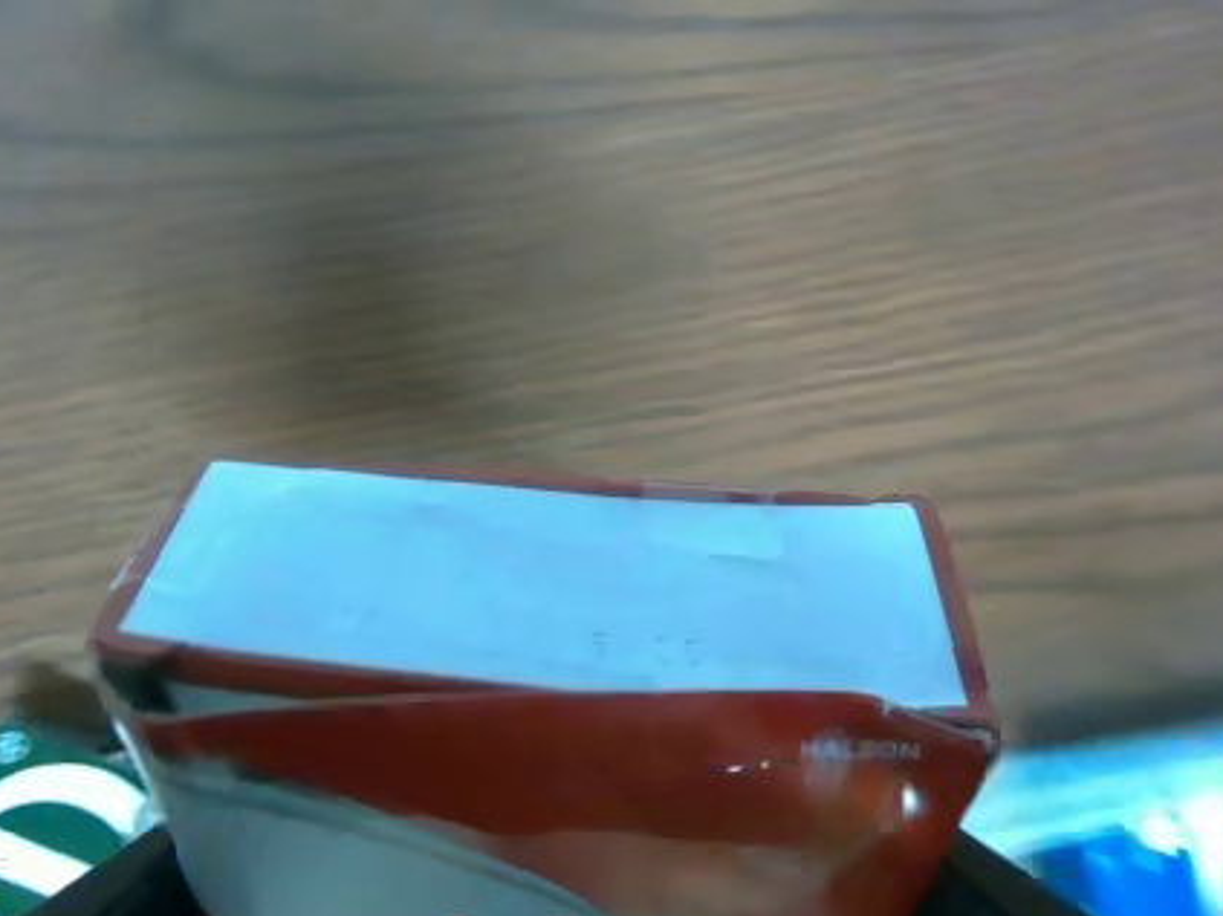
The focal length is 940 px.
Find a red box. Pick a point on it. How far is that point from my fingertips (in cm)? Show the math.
Where the fingertips would meet: at (524, 853), depth ~ 9.5 cm
Red box: at (539, 720), depth ~ 6.4 cm
Forward = object depth - fingertip depth = 6.4 - 9.5 = -3.1 cm
Right of the fingertips ~ 0.1 cm
Down from the fingertips ~ -2.0 cm
Distance = sqrt(forward**2 + right**2 + down**2) = sqrt((-3.1)**2 + 0.1**2 + (-2.0)**2) = 3.7 cm
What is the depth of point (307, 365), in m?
0.287
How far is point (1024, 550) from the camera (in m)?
0.298
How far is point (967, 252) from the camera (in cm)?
31.0
